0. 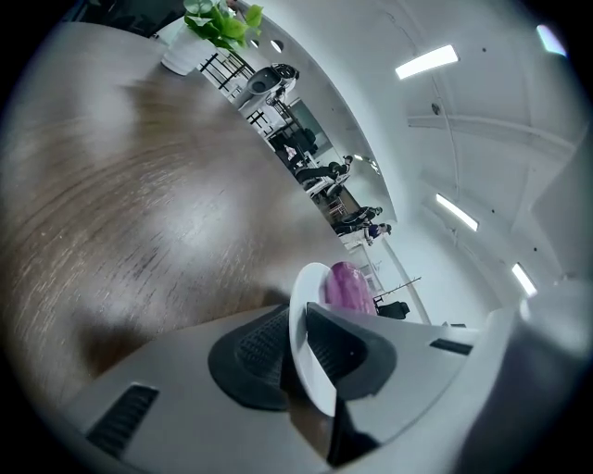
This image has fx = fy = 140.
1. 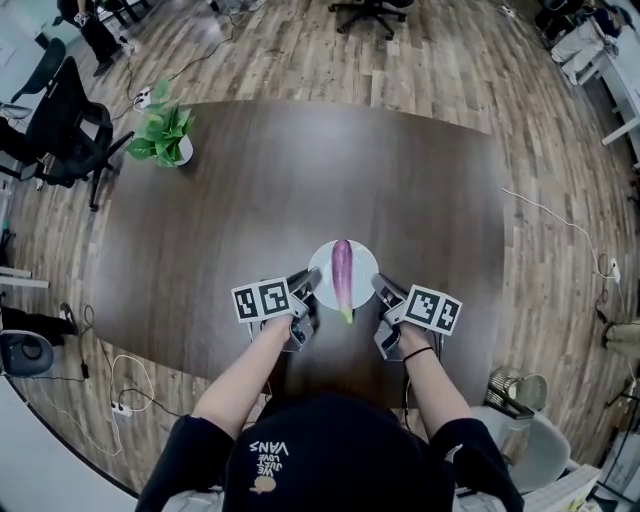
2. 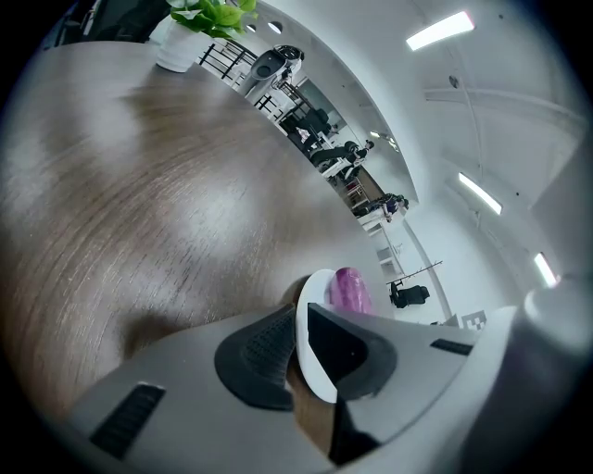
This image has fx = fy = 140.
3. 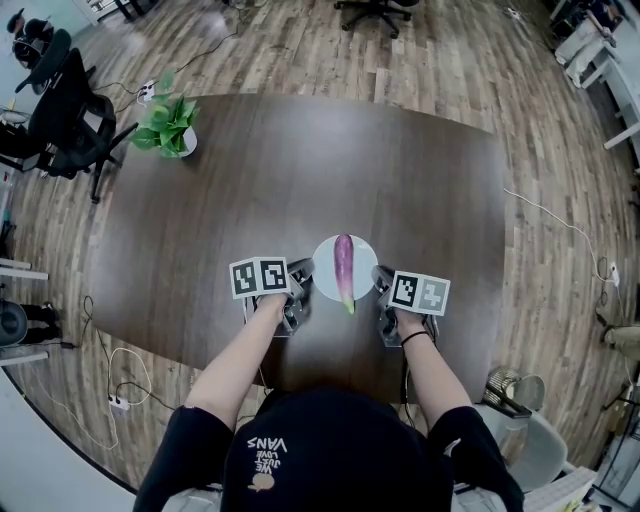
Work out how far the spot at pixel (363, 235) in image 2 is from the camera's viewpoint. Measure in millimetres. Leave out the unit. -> 569
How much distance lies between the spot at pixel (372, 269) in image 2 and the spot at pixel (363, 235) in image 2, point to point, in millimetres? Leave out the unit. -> 174
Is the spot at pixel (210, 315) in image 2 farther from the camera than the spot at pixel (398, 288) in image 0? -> No.
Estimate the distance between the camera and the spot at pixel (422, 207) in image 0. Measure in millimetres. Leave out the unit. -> 3754
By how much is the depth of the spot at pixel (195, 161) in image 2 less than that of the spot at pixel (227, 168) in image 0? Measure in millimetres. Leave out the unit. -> 62
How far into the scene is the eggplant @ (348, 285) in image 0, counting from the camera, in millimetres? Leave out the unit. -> 144
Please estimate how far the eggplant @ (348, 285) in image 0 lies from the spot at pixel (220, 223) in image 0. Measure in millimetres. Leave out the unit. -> 148
